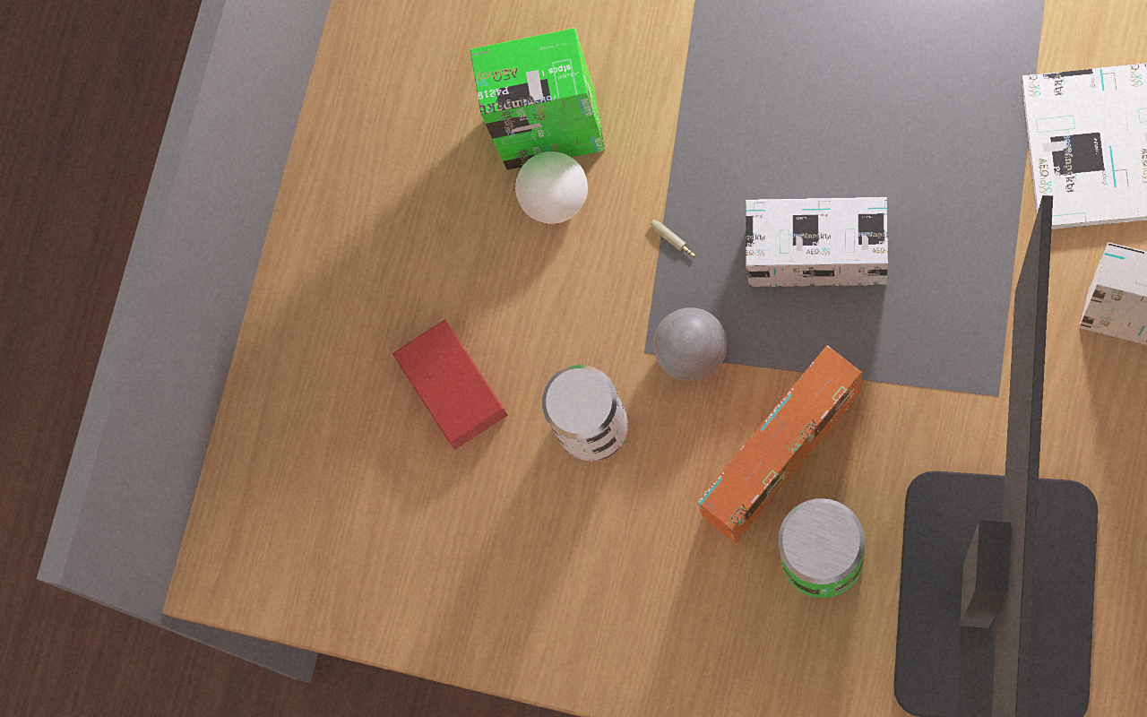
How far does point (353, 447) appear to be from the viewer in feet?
7.598

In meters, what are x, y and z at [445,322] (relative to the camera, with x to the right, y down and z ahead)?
(-0.117, -0.033, 2.298)

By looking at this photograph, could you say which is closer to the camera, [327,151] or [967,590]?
[967,590]

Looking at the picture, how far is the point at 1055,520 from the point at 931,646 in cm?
15.8

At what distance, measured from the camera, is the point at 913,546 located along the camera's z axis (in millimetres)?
2233

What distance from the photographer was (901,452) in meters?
2.261

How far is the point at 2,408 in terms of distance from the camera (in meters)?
3.061

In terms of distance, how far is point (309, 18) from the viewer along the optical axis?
7.715ft

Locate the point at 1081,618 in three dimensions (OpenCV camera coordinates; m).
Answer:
(0.447, 0.229, 2.204)

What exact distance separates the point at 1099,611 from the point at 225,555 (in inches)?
31.24

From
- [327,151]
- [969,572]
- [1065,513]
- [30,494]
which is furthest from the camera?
[30,494]

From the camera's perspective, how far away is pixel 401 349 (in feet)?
7.534

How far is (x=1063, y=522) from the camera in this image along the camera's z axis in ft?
7.293

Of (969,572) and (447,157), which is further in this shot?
(447,157)

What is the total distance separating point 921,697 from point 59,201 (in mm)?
1399

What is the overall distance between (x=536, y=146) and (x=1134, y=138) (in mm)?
547

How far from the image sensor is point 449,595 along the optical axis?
2.278 meters
